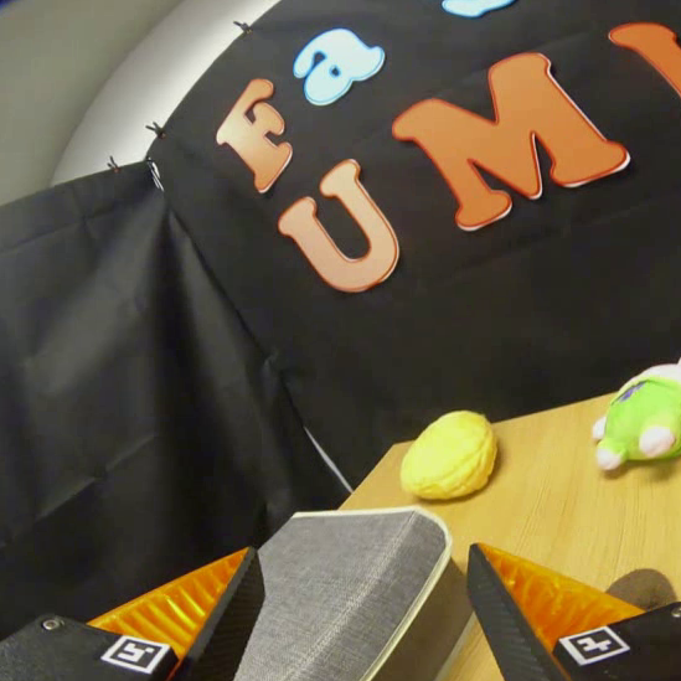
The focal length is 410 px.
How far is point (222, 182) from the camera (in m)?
1.012
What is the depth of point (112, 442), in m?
0.859
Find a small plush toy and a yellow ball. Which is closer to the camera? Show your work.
Small plush toy: at (646, 431), depth ≈ 36.4 cm
Yellow ball: at (448, 462), depth ≈ 58.0 cm
Compare the depths: 36.4 < 58.0
Closer to the camera: small plush toy
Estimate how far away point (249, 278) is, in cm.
112.1
